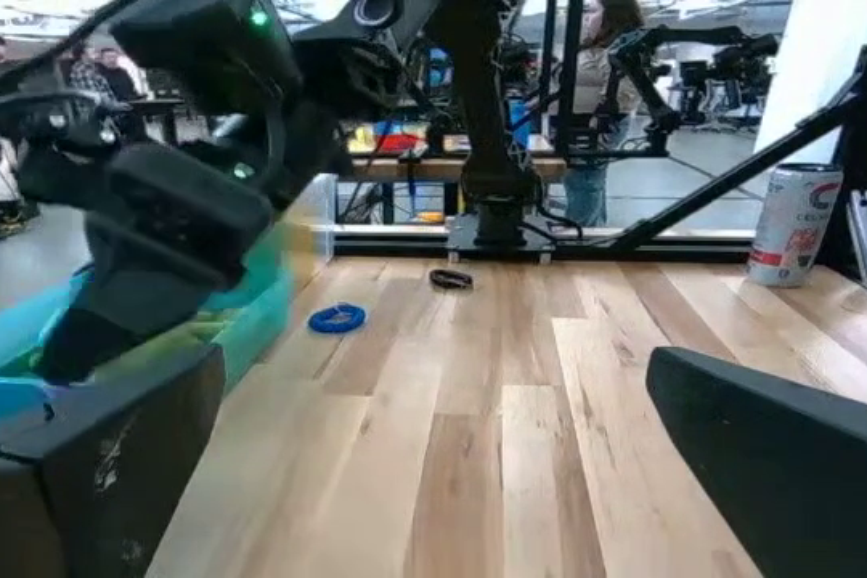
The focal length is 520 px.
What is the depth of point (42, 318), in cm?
50.2
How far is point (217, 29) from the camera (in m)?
0.251
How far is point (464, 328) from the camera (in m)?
0.562
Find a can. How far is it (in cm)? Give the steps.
Location: (798, 222)
Edges: (777, 286), (810, 163)
Apparent span = √((810 - 777)² + (286 - 163)²) = 127 px
True span ≈ 15.3 cm
Distance = focal length × true span / apparent span = 520 × 15.3 / 127 = 62.6 cm
